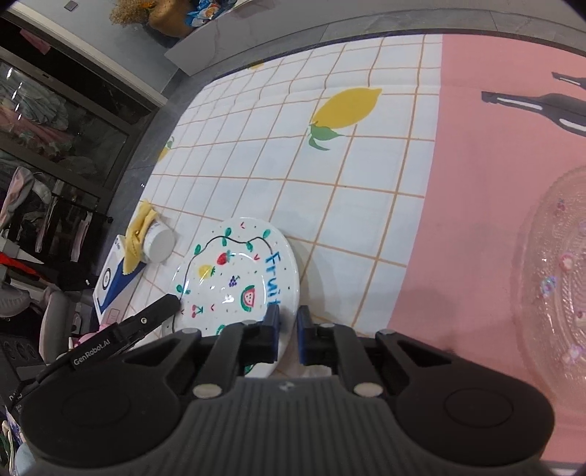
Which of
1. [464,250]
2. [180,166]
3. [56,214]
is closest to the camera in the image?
[464,250]

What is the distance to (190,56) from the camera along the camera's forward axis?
1.489 m

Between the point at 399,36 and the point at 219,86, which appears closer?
the point at 399,36

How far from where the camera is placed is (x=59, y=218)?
1.423 m

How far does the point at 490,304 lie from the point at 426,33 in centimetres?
29.2

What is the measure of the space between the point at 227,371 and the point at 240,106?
33.5 cm

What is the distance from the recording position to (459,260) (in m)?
0.138

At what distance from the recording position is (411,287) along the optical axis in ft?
0.494

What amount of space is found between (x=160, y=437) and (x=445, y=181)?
19.0 centimetres

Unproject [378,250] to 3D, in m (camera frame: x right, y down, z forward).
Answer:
(0.057, 0.003, 0.169)

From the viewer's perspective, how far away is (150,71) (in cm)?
161.7

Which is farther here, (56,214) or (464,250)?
(56,214)

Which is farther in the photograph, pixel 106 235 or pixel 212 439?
pixel 106 235

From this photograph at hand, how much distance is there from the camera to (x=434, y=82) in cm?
17.7

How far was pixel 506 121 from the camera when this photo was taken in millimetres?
136

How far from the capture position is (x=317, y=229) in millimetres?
199

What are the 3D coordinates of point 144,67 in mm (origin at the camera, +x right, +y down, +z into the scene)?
(-1117, -1387, 1566)

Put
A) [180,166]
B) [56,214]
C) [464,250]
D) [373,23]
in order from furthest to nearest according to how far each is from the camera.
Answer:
[56,214] > [373,23] > [180,166] > [464,250]

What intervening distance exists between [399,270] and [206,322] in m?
0.141

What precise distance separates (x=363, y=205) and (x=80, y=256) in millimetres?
1915

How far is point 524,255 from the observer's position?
11.5cm

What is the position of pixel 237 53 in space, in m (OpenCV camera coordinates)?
(-0.321, -1.204, 1.380)

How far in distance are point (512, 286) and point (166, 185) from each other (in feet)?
1.324
